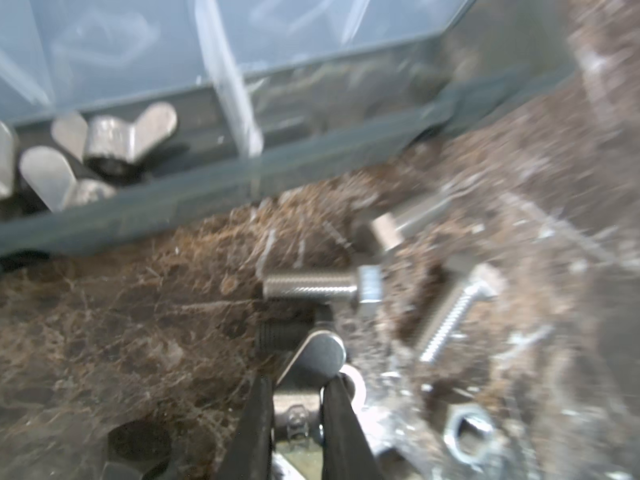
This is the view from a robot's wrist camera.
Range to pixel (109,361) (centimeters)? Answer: 10.6 cm
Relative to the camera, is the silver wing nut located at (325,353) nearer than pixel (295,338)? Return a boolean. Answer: True
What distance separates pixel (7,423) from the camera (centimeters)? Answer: 9.4 cm
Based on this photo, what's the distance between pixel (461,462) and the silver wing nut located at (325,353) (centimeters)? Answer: 10.8 cm
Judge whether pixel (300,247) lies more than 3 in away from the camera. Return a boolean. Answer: True
